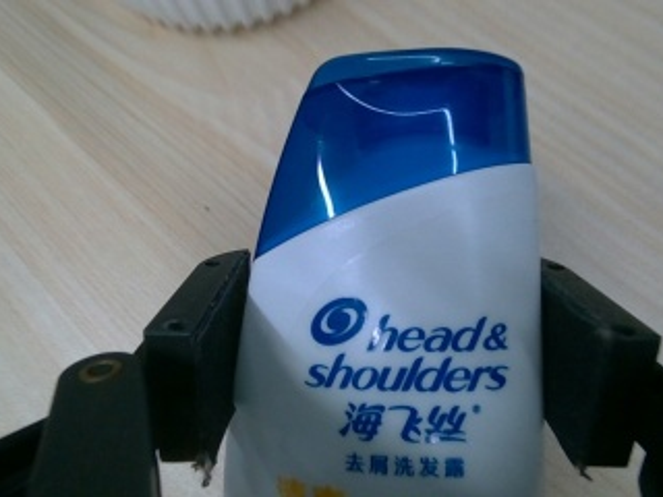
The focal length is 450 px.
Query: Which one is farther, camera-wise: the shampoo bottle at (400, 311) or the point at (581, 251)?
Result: the point at (581, 251)
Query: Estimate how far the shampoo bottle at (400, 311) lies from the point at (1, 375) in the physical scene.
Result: 134 millimetres
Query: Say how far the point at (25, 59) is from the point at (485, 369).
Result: 198 millimetres
